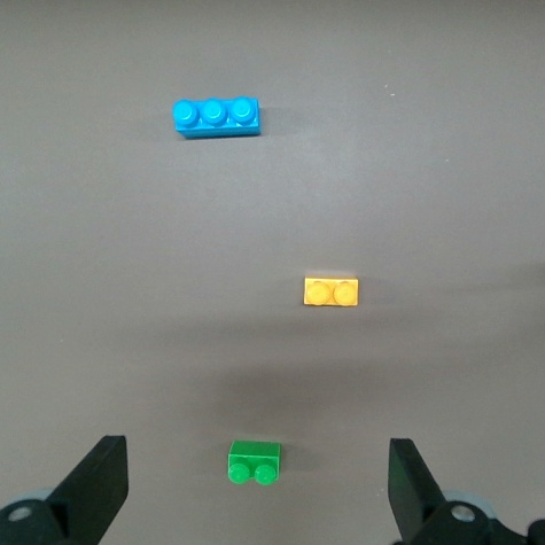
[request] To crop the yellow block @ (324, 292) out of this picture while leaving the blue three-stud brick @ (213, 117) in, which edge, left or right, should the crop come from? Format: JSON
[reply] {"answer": "right"}
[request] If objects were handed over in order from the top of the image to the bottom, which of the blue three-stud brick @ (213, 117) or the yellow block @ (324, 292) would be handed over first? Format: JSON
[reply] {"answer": "the blue three-stud brick"}
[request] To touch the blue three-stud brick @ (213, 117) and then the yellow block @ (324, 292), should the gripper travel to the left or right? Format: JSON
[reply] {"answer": "right"}
